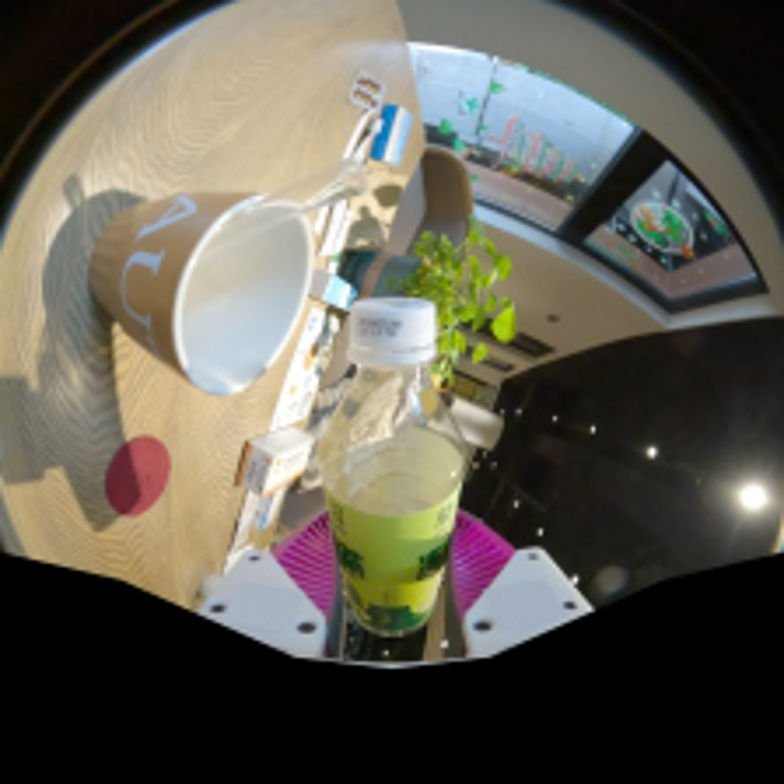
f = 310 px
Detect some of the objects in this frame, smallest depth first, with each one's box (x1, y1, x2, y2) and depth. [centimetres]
1. white box: [238, 427, 315, 497]; 41.3 cm
2. white box: [228, 486, 287, 564]; 51.4 cm
3. white box: [270, 304, 326, 430]; 52.7 cm
4. brown chair: [385, 144, 472, 256]; 123.2 cm

